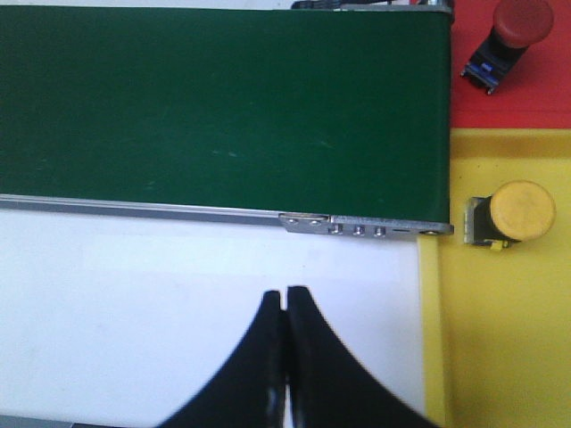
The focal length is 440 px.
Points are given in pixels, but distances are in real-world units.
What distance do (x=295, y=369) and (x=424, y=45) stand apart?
27.9 cm

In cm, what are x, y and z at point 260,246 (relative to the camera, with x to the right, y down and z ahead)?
(-1.8, 3.5, 36.0)

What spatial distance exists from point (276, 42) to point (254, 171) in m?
0.10

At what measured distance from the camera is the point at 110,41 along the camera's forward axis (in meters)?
0.33

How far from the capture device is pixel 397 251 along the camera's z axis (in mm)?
349

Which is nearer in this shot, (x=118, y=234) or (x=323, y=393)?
(x=323, y=393)

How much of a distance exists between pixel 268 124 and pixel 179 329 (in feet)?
0.58

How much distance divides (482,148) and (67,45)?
1.065 ft

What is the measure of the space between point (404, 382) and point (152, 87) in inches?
11.19

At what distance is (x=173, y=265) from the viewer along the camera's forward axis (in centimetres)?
36.3

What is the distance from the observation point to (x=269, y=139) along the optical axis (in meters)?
0.30

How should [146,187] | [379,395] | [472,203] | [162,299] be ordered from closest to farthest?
1. [379,395]
2. [146,187]
3. [472,203]
4. [162,299]

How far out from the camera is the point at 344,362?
78 mm

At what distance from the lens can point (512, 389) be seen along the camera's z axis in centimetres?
32.0

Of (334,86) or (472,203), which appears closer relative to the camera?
(334,86)

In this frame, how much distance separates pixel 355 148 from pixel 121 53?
0.18 metres

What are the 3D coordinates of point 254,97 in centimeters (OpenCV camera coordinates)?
(-2.0, -7.5, 30.9)

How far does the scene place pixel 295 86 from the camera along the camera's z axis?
1.012ft

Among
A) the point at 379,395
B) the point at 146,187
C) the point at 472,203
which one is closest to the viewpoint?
the point at 379,395

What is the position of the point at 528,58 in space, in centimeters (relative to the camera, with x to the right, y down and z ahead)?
(20.3, -12.0, 36.6)

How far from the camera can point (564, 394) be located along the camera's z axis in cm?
31.6

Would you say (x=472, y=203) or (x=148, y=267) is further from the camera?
(x=148, y=267)

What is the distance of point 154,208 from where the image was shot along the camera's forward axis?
0.30m
